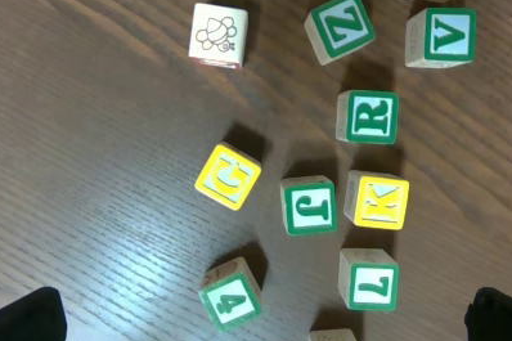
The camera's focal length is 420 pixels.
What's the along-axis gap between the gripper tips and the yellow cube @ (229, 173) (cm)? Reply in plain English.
The yellow cube @ (229, 173) is 14.8 cm ahead.

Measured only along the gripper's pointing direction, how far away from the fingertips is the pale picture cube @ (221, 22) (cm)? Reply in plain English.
Roughly 17.7 cm ahead of the tips.

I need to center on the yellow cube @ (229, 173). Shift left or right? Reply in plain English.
Confirmed: left.

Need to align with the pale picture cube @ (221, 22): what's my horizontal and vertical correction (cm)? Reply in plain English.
2.3 cm to the left and 4.1 cm up.

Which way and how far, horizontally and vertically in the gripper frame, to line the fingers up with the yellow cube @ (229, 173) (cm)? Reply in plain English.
You'd move 1.9 cm to the left and 4.0 cm down.

